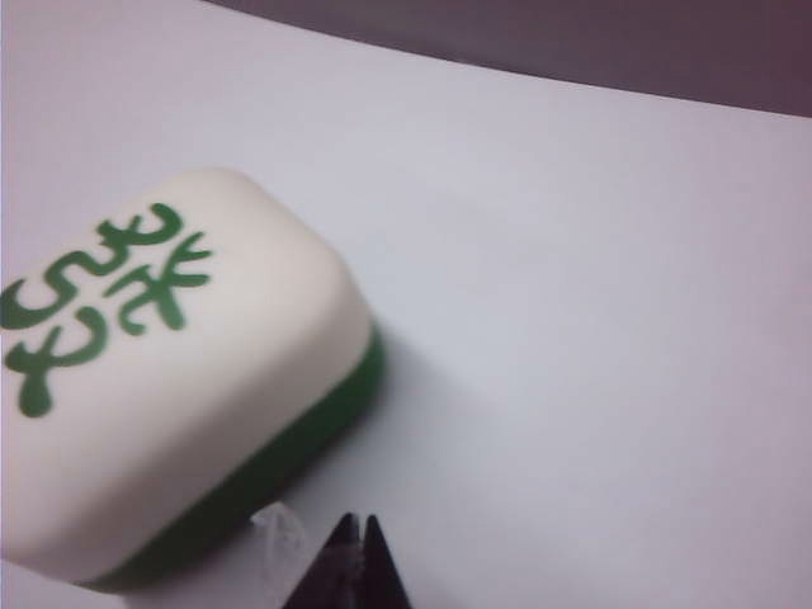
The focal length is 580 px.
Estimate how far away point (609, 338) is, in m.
0.182
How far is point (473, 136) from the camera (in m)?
0.261
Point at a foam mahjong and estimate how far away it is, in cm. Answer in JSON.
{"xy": [152, 381], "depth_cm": 12.8}
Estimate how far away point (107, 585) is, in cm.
13.9
